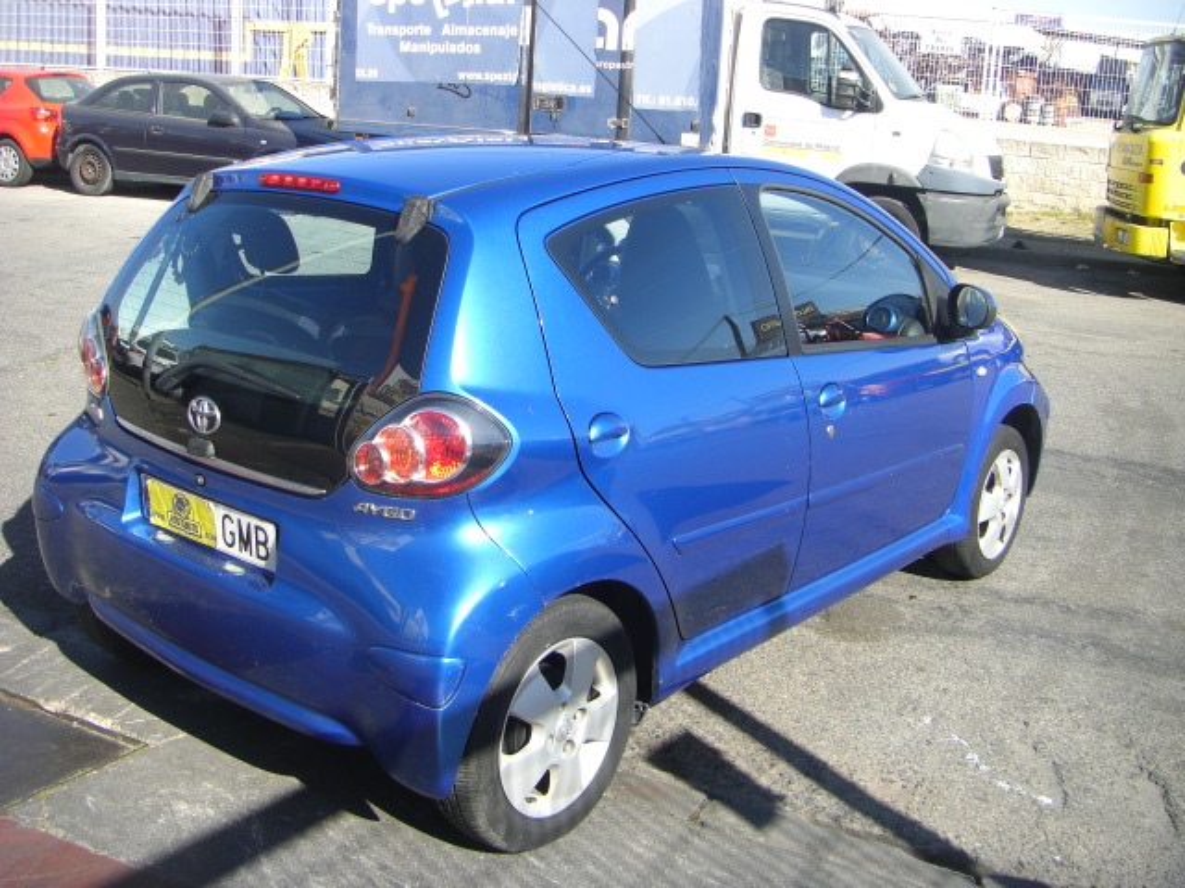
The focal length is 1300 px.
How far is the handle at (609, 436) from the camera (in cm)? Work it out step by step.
Opposite edges: (608, 413), (608, 458)
Actual size ≈ 9.6 cm
Apparent size = 458 - 413 = 45 px
Distance from the camera = focal length * actual size / apparent size = 1300 * 9.6 / 45 = 277.3 cm
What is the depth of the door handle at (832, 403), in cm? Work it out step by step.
Opposite edges: (832, 383), (832, 419)
Actual size ≈ 9.6 cm
Apparent size = 419 - 383 = 36 px
Distance from the camera = focal length * actual size / apparent size = 1300 * 9.6 / 36 = 346.7 cm
